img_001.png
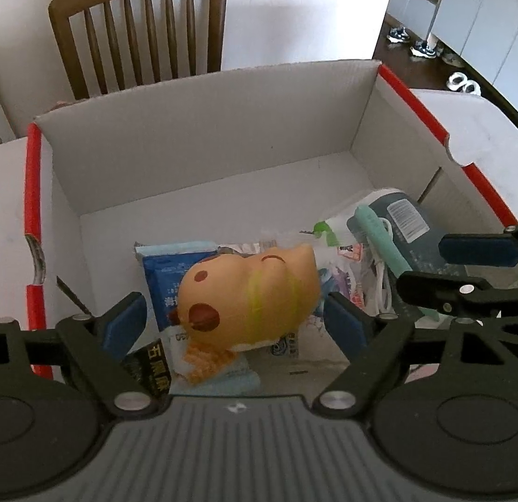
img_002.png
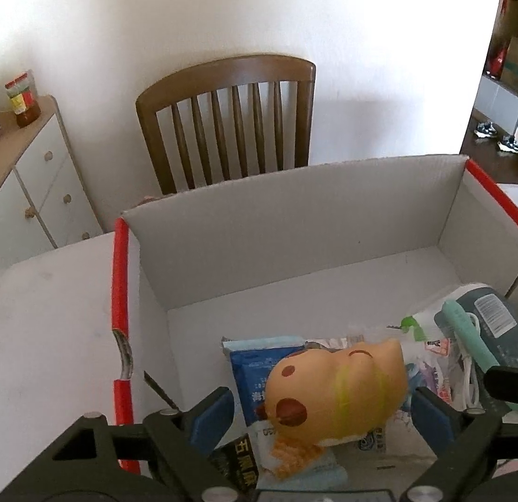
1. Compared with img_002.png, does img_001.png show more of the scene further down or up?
down
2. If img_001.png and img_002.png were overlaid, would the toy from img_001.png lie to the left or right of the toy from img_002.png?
left
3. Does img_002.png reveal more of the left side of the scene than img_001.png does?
yes
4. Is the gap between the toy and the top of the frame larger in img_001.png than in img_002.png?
no
